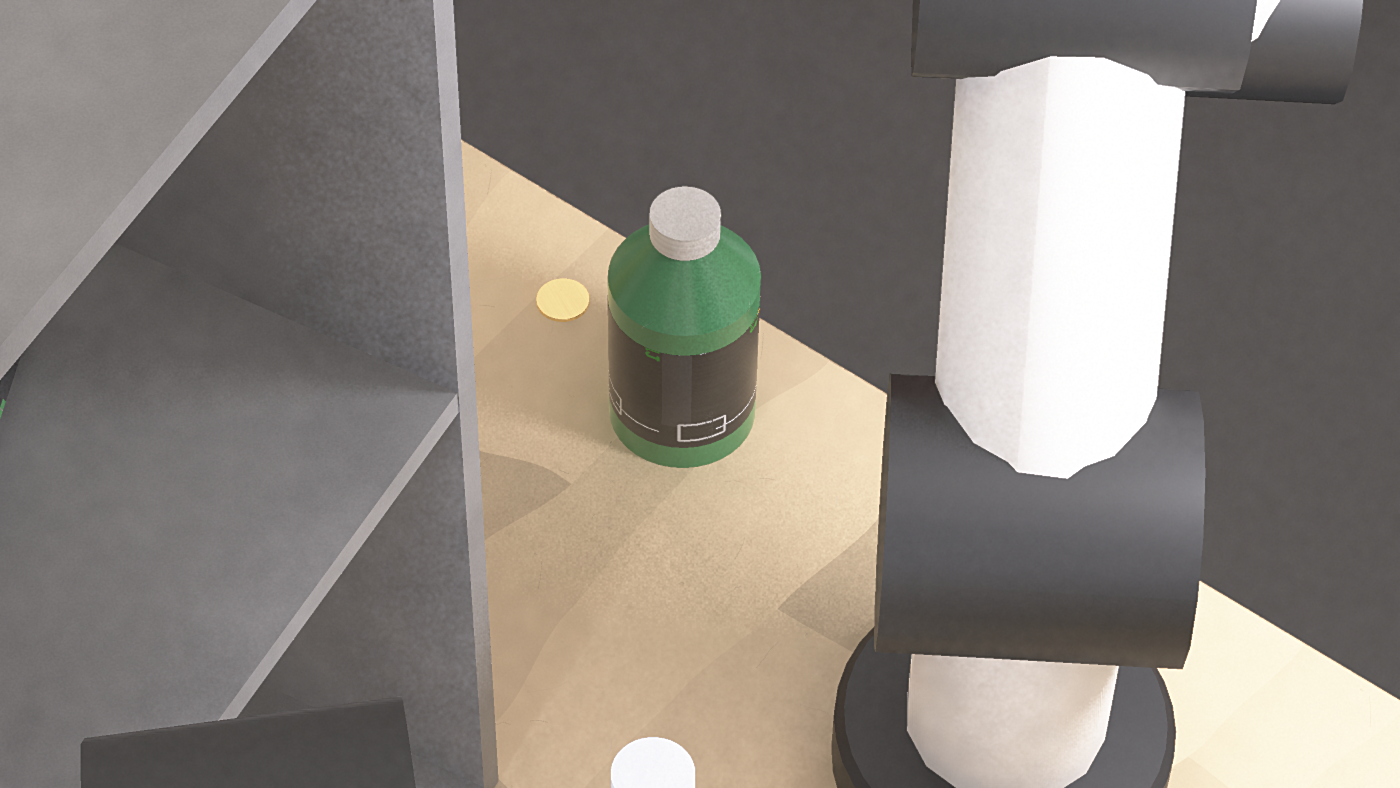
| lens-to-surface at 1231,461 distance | 2.5 metres |
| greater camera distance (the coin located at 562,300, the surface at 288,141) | the coin located at 562,300 |
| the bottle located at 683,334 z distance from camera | 1.5 metres |
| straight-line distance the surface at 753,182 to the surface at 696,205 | 1.1 metres |
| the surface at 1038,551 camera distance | 1.3 metres |
